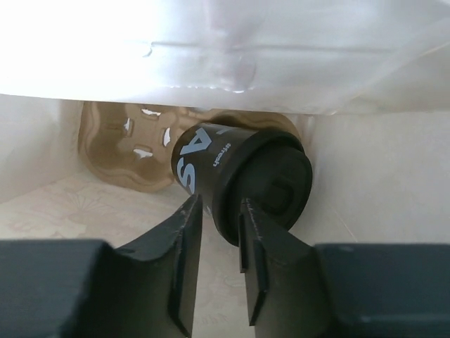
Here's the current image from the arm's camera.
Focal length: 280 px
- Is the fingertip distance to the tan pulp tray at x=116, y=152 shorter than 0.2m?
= yes
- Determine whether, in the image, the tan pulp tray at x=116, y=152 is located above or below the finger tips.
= above
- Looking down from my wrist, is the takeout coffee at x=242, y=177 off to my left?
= no
